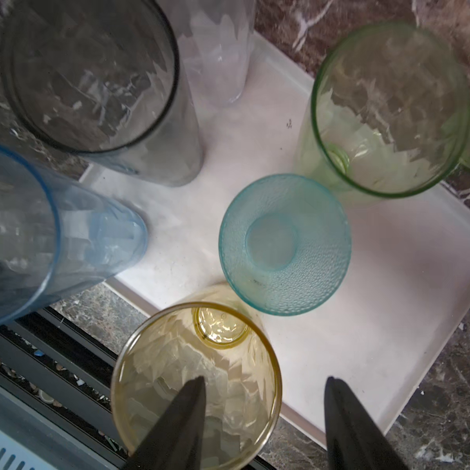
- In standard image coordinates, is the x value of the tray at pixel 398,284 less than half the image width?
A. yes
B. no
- B. no
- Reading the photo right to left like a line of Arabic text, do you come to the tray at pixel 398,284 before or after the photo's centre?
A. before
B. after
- A. before
